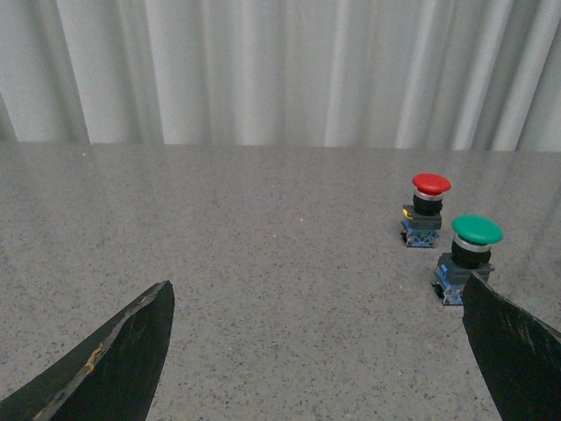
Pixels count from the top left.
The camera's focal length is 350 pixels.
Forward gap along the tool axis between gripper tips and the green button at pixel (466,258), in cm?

15.3 centimetres.

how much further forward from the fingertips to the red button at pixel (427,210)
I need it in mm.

241 millimetres or so.

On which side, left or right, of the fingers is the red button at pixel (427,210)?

Easy: right.

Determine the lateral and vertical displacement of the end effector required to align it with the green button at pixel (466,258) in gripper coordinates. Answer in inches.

Move the gripper 5.7 inches right and 4.1 inches down.

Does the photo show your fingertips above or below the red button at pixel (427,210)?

The fingertips appear below the red button at pixel (427,210) in the photo.

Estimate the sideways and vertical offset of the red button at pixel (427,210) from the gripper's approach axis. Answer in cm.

The in-plane displacement from the gripper axis to the red button at pixel (427,210) amounts to 14.5 centimetres right and 10.8 centimetres down.

